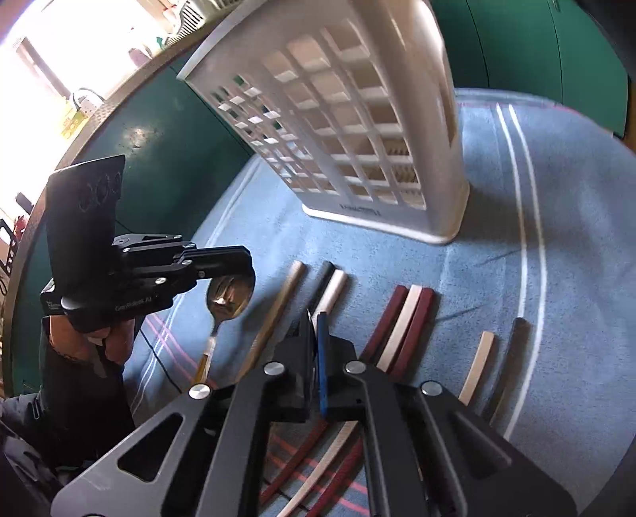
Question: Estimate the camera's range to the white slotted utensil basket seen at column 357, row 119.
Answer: 9.2 centimeters

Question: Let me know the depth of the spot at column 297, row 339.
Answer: 10.0 centimeters

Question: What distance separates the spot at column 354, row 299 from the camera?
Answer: 15.5 centimeters

